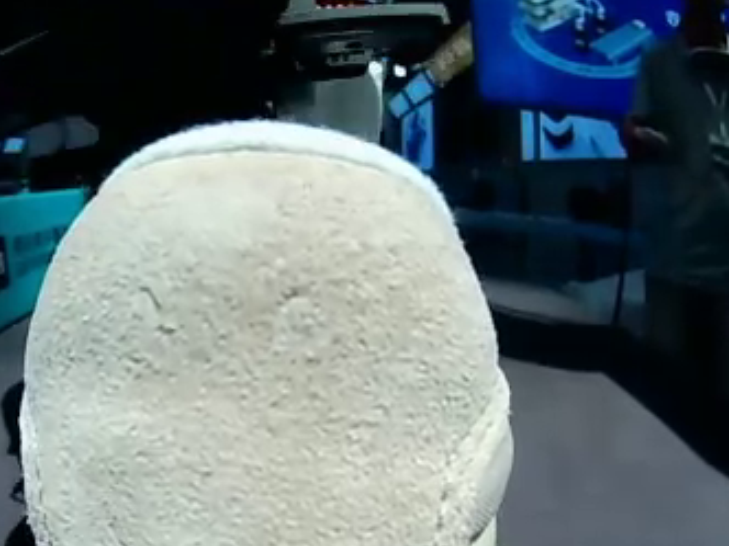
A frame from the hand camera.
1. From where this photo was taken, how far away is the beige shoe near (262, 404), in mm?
46 millimetres or so.
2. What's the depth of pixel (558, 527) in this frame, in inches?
Roughly 5.9 inches from the viewpoint.
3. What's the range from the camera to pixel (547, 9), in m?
The depth is 1.316 metres.
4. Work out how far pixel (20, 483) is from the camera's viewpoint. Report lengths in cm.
Roughly 14.9 centimetres from the viewpoint.
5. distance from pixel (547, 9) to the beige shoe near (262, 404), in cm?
Around 170.8 centimetres, point to point.
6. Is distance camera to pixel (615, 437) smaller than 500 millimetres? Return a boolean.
true
